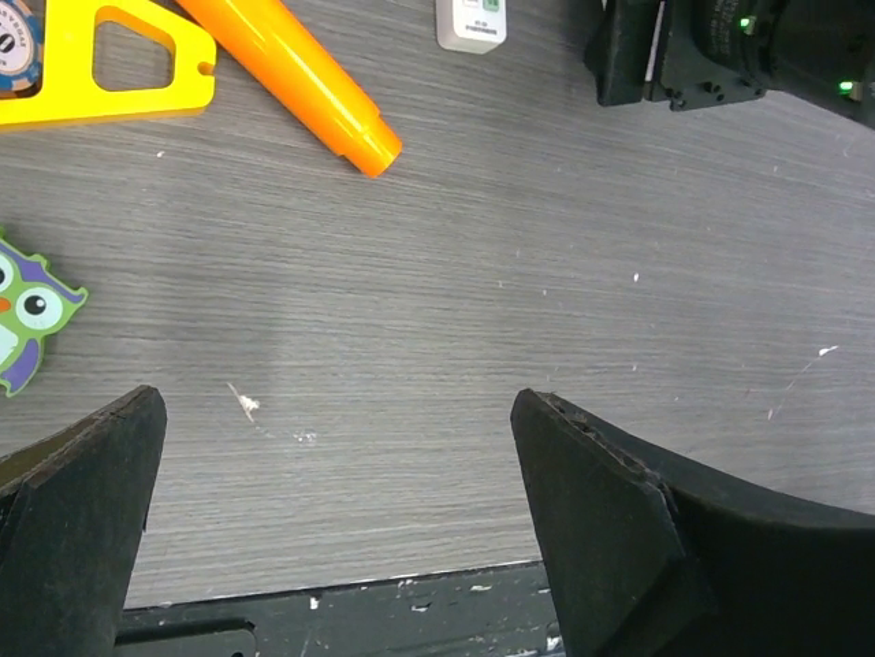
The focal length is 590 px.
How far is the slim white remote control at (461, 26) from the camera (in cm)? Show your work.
True size ≈ 3.9 cm
Opposite edges: (436, 26), (506, 26)
Apparent size = 506 - 436 = 70 px
Depth = focal length × true size / apparent size = 590 × 3.9 / 70 = 32.9 cm
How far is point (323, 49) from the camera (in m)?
0.277
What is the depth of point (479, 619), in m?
0.362
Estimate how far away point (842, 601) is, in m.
0.055
